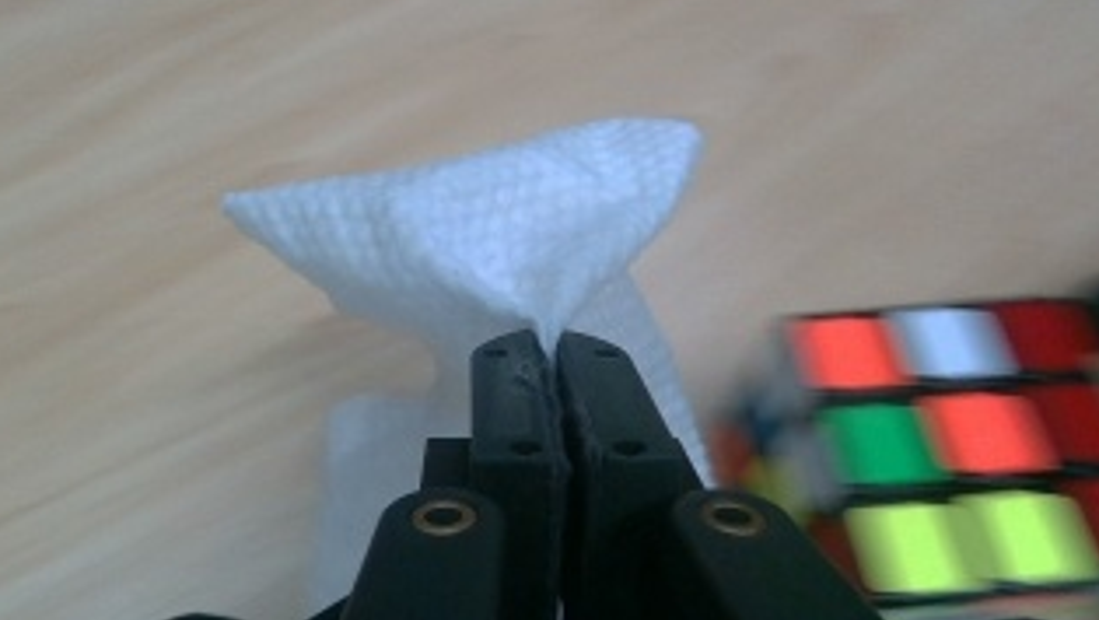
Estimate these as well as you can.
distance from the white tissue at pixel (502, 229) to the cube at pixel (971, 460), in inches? 3.7in
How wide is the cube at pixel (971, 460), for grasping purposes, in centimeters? 2.0cm
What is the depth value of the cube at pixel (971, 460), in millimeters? 132mm
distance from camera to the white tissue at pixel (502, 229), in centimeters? 10.8cm
